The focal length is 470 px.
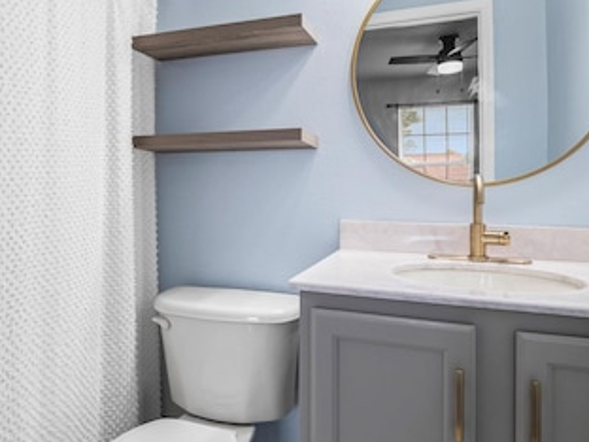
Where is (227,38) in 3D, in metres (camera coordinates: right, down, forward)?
(-0.23, -0.60, 1.50)

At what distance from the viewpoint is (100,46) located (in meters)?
1.43

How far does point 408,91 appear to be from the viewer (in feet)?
5.01

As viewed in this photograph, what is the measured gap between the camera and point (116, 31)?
4.84ft

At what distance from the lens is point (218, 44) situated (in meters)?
1.55

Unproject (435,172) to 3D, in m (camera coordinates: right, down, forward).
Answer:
(0.42, -0.16, 1.53)

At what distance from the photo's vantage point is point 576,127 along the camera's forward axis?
144 cm

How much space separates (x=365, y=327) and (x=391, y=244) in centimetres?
55

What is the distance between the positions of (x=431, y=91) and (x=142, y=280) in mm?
1183

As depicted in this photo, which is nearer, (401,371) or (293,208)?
(401,371)

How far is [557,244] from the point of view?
1.45 m

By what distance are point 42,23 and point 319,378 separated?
116 centimetres

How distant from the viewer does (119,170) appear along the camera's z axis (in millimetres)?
1520

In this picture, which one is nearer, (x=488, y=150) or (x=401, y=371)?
(x=401, y=371)

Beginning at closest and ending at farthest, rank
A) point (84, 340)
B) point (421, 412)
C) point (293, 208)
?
1. point (421, 412)
2. point (84, 340)
3. point (293, 208)

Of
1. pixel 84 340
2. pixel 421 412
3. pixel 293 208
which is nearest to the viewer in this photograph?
pixel 421 412

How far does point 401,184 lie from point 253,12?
0.79m

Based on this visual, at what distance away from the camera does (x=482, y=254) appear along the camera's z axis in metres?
1.41

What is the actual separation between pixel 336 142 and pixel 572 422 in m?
0.96

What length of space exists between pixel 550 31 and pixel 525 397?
1.03m

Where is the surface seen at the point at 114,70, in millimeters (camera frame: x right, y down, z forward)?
(-610, -505, 1488)

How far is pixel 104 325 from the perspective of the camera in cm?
151
